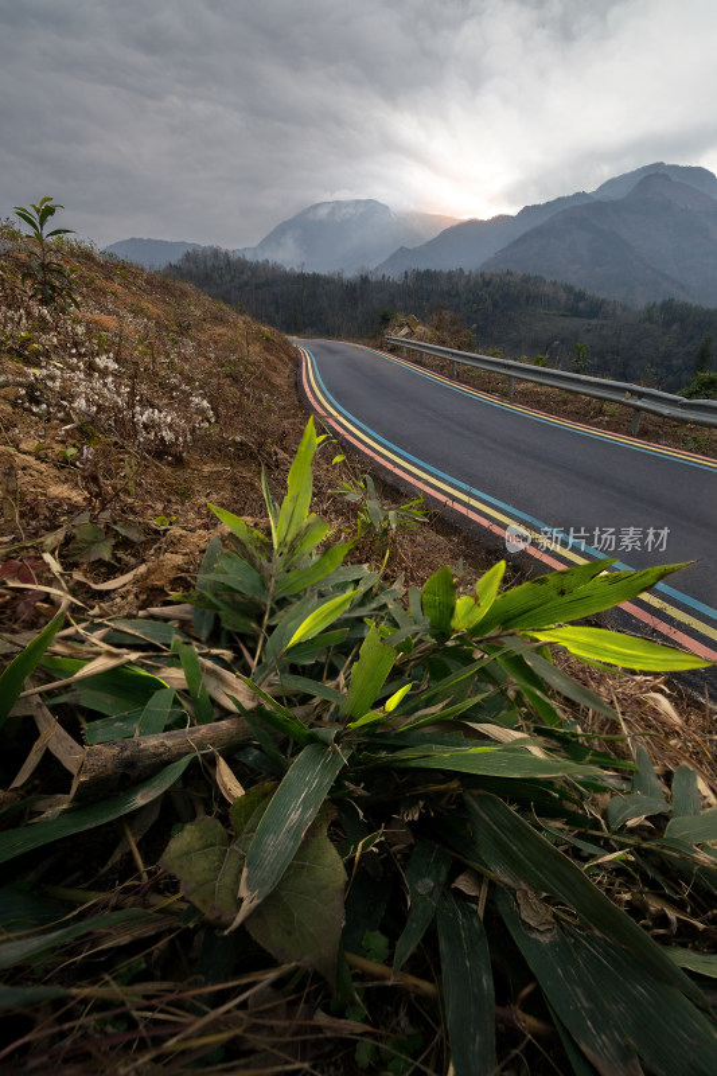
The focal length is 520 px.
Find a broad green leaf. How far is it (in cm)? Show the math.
Position in the image: (562, 882)
Edge pixels: (466, 804), (702, 998)
Span in the image = sqrt((702 - 466)^2 + (998 - 804)^2) = 306 px
True span: about 21.2 cm
Distance from the camera = focal length * true span / span in the image = 520 * 21.2 / 306 = 36.0 cm
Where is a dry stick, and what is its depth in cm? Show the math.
Position in the image: (149, 755)
Edge pixels: (74, 780), (246, 724)
Span in the image = sqrt((246 - 74)^2 + (780 - 724)^2) = 181 px
True span: about 13.5 cm
Distance from the camera = focal length * true span / span in the image = 520 * 13.5 / 181 = 38.8 cm
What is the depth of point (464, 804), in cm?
39.8
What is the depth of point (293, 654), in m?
0.482
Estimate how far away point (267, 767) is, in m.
0.415
